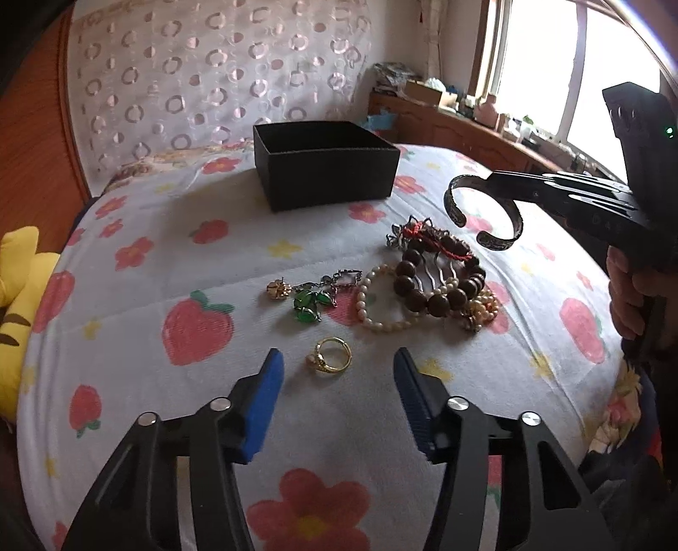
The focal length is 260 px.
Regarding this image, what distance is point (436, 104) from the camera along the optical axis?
4.445 feet

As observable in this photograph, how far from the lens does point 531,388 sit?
0.127 meters

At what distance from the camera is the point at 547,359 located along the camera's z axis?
0.142 m

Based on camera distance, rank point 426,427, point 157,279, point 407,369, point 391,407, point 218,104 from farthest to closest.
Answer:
point 218,104, point 157,279, point 391,407, point 407,369, point 426,427

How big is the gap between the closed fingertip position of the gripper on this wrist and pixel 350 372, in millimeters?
11

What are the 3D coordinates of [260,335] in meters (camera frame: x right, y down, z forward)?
(-0.044, 0.027, 0.142)

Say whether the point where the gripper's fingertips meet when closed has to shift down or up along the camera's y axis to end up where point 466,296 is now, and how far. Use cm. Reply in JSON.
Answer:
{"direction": "up", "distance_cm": 3.0}

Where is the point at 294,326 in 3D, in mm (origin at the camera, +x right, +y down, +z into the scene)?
(-26, 22, 148)

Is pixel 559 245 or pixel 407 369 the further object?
pixel 559 245

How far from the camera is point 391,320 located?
6.19 inches

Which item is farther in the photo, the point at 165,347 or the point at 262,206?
the point at 262,206

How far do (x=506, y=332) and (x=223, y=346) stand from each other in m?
0.187

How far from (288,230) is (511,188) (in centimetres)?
17.6

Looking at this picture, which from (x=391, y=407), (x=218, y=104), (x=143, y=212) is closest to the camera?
(x=391, y=407)

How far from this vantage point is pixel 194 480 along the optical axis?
1.63 inches

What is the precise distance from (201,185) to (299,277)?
203 mm

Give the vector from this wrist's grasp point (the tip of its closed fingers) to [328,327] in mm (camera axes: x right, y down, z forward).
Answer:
(-6, -12, 20)

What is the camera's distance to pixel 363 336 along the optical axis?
0.485 feet

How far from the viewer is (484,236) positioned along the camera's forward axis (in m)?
0.149

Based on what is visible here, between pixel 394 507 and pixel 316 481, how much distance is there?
3.8cm

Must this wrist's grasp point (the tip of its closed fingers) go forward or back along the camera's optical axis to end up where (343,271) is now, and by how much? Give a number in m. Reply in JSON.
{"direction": "forward", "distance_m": 0.049}

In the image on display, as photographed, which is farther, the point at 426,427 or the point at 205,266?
the point at 205,266

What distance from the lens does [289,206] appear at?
22.7cm

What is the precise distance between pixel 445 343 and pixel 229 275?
15.0 cm

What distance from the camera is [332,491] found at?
0.090m

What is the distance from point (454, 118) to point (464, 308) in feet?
5.411

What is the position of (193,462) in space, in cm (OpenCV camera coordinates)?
(-3.6, 4.4, 4.7)
